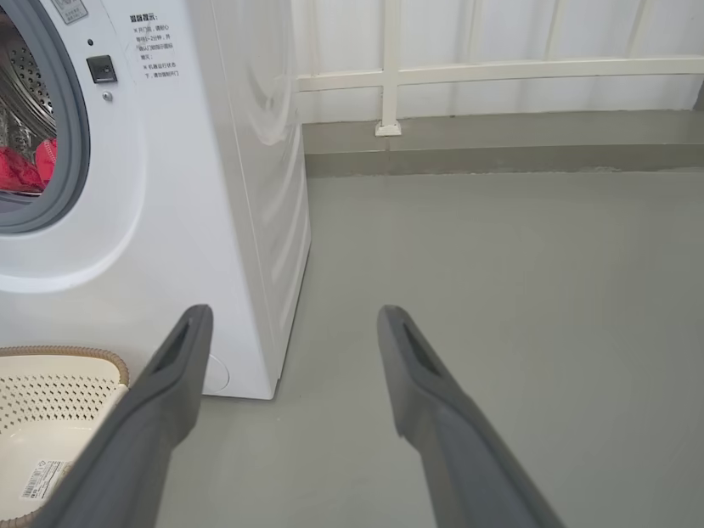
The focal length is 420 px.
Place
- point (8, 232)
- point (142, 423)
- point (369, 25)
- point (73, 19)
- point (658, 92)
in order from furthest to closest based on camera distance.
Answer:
point (658, 92)
point (369, 25)
point (8, 232)
point (73, 19)
point (142, 423)

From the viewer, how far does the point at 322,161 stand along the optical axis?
1072 mm

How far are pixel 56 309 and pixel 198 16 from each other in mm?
394

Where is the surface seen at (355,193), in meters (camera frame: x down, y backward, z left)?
(-0.175, -1.044, -0.005)

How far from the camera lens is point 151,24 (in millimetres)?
275

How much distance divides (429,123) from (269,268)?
84.2 centimetres

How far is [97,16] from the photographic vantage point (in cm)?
28.5

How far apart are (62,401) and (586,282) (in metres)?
0.841

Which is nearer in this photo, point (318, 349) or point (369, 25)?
point (318, 349)

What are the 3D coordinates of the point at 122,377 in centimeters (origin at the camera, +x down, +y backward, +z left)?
(13.3, -44.8, 26.5)

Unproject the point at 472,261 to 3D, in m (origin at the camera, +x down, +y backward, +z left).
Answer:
(-0.006, -0.821, -0.218)

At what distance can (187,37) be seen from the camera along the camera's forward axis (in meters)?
0.281

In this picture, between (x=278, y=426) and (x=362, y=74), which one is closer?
(x=278, y=426)

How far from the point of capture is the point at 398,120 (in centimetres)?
121.0

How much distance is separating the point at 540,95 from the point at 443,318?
2.629 feet

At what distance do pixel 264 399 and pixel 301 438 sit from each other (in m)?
0.068

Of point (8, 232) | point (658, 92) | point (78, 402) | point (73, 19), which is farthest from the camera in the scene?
point (658, 92)

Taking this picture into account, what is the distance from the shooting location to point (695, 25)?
100.0 cm

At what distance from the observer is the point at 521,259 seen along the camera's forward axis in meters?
0.822

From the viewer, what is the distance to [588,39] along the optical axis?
3.397 ft

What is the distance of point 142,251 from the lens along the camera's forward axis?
1.321 feet

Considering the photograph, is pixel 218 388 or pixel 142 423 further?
pixel 218 388

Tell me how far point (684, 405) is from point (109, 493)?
70.0 cm
